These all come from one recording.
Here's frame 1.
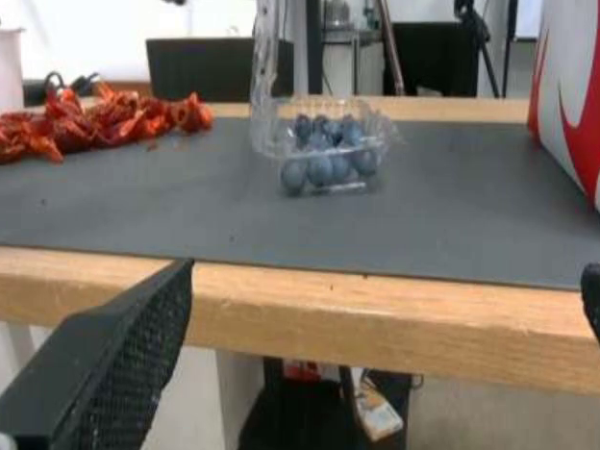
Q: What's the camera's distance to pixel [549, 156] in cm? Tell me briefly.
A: Depth: 41.8cm.
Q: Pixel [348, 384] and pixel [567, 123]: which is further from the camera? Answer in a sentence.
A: Pixel [348, 384] is farther.
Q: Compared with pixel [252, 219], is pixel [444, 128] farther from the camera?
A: Yes
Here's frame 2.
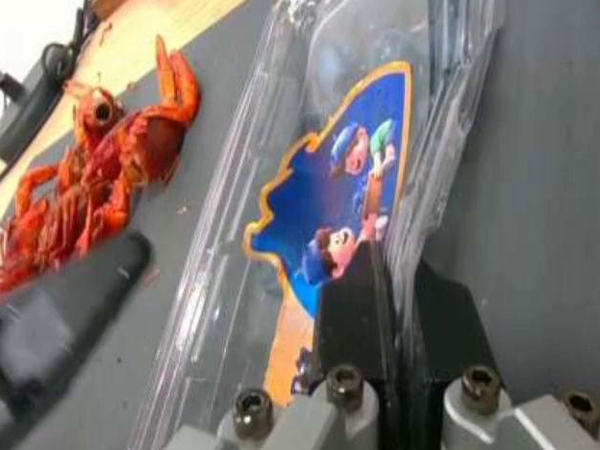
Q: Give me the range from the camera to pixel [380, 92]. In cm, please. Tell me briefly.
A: Depth: 15.5cm.
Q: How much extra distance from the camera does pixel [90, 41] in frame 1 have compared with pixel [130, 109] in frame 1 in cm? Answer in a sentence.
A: Depth difference is 40.6cm.
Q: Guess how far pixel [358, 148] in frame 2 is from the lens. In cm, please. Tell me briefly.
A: Roughly 15.3cm from the viewpoint.
